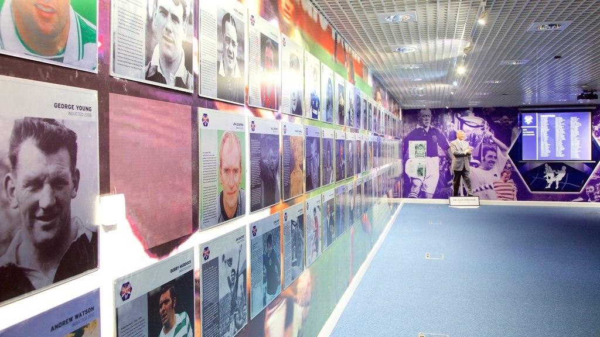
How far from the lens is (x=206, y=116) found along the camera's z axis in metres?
1.38

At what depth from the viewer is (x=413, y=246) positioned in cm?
584

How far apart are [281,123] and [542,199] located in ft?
33.1

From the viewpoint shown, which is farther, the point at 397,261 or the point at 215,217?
the point at 397,261

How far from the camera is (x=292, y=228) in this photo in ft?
7.66

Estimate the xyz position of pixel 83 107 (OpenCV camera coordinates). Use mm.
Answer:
(-468, -131, 893)

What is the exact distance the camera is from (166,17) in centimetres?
116

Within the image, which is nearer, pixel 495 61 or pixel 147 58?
pixel 147 58

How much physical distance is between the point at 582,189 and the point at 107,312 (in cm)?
1148

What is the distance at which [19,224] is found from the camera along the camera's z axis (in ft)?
2.52

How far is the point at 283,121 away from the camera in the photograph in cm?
216

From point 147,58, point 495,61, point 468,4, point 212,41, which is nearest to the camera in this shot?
point 147,58

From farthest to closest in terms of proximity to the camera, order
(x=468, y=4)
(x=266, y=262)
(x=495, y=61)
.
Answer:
1. (x=495, y=61)
2. (x=468, y=4)
3. (x=266, y=262)

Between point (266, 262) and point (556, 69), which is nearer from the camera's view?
point (266, 262)

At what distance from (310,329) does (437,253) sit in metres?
3.27

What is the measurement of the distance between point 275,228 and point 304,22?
4.30 feet

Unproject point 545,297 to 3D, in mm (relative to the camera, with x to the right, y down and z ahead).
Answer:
(2298, 1208, 3861)

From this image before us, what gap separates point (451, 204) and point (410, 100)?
2737mm

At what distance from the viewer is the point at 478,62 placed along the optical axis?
4.72m

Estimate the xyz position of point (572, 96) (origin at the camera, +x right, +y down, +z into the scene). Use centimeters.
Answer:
(529, -141, 803)

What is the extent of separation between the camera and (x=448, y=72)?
210 inches

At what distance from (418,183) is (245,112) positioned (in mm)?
9623

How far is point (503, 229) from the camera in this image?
7051mm
